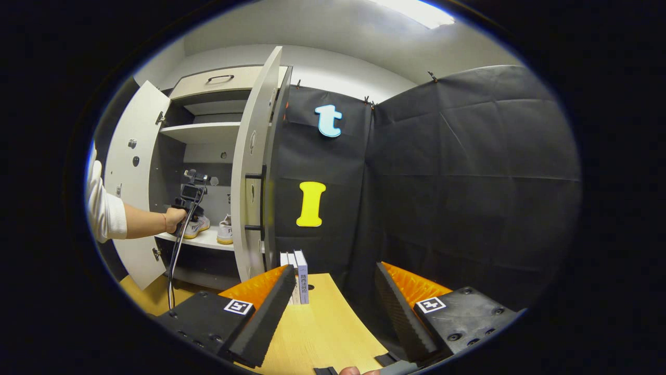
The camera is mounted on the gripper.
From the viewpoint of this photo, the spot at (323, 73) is 108.3 cm away.
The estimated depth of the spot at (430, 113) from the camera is 66.6 cm.
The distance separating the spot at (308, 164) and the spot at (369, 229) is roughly 62.6 cm.
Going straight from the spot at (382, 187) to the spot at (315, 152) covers 49.1 cm.
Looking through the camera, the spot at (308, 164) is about 103.1 cm away.
